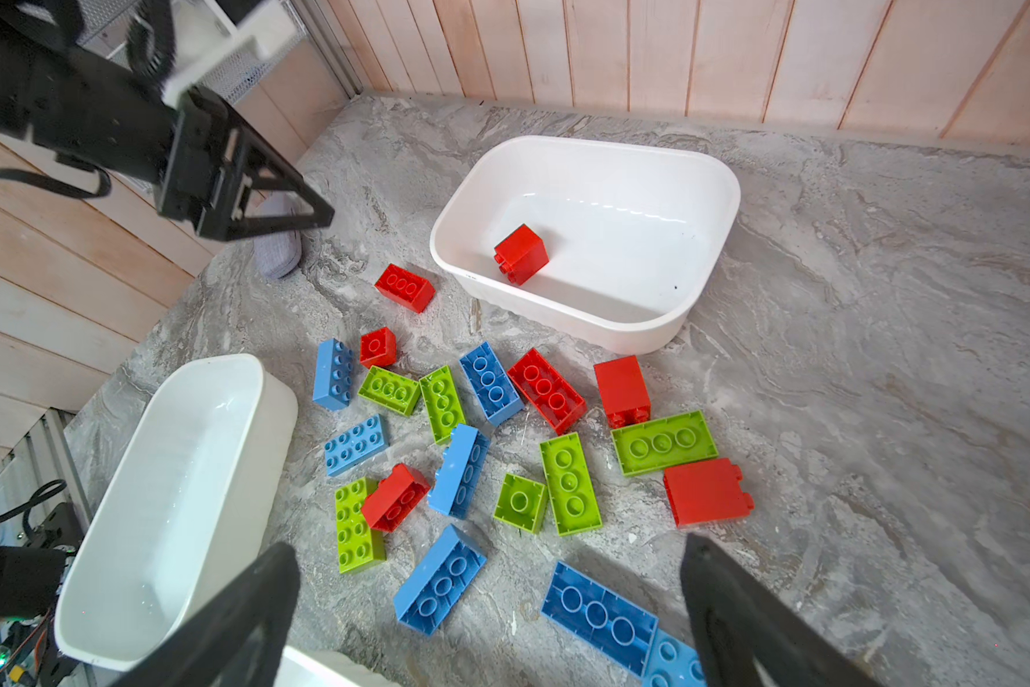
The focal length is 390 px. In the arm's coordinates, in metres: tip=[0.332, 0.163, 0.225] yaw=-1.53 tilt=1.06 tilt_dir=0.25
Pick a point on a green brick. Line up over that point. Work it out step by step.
Green brick: pixel (578, 517)
Where the gripper would land: (585, 582)
Offset right in the image ≈ 0.000 m
Offset up in the image ≈ 0.038 m
Image right, in the arm's axes = (cos(yaw), sin(yaw)) = (cos(-1.53), sin(-1.53)) = (0.041, -0.999)
Image up, in the arm's axes = (-sin(yaw), cos(yaw)) = (0.999, 0.041)
Move = offset right * image right + offset up * image up = 0.000 * (0.041, -0.999) + 0.038 * (0.999, 0.041) = (0.038, 0.002) m
Target = tip + move = (0.332, 0.163) + (0.038, 0.002) = (0.370, 0.165) m
Length of the move = sqrt(0.038^2 + 0.002^2) = 0.038 m
Lined up before the move (within 0.02 m)? 0.038 >= 0.02, so no
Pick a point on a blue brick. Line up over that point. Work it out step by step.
Blue brick: pixel (446, 570)
Where the gripper would land: (585, 582)
Offset right in the image ≈ -0.096 m
Offset up in the image ≈ 0.009 m
Image right, in the arm's axes = (cos(yaw), sin(yaw)) = (cos(-1.53), sin(-1.53)) = (0.041, -0.999)
Image up, in the arm's axes = (-sin(yaw), cos(yaw)) = (0.999, 0.041)
Move = offset right * image right + offset up * image up = -0.096 * (0.041, -0.999) + 0.009 * (0.999, 0.041) = (0.005, 0.096) m
Target = tip + move = (0.332, 0.163) + (0.005, 0.096) = (0.337, 0.259) m
Length of the move = sqrt(0.005^2 + 0.096^2) = 0.096 m
Lined up before the move (within 0.02 m)? 0.096 >= 0.02, so no
